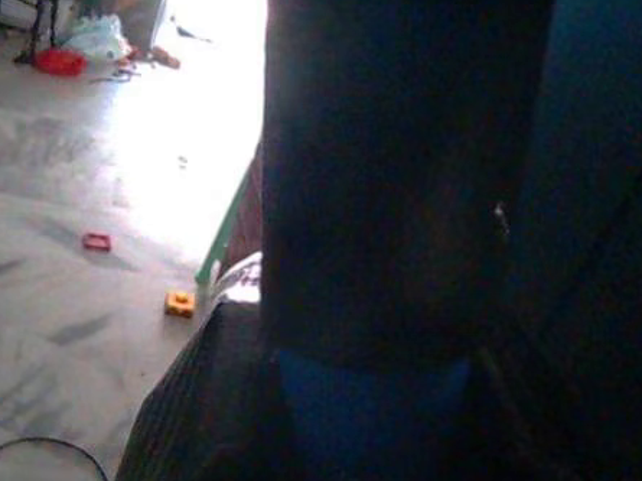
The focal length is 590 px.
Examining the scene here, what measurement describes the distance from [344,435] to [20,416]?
1100 millimetres

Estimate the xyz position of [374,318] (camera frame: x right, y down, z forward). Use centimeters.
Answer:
(0.5, 0.8, 6.0)

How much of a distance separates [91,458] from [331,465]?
104.3 centimetres

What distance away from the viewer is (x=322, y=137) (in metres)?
0.058

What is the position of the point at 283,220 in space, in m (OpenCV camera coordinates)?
(-0.004, -0.002, 0.060)

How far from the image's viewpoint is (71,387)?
1077 millimetres

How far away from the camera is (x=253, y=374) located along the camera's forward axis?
2.50 inches

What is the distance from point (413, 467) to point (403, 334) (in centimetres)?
1.7

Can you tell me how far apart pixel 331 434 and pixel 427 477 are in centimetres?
1.3

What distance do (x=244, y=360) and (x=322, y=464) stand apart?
1.5 centimetres

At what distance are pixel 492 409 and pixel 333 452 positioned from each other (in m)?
0.018

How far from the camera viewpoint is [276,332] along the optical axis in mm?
64

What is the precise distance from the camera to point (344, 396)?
0.063 meters

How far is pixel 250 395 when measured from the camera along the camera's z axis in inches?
2.42

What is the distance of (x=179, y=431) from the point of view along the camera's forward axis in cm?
6.0

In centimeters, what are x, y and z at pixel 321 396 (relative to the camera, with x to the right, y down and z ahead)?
(0.0, 1.7, 6.3)

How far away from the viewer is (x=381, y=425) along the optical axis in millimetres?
64

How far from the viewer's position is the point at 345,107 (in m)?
0.057
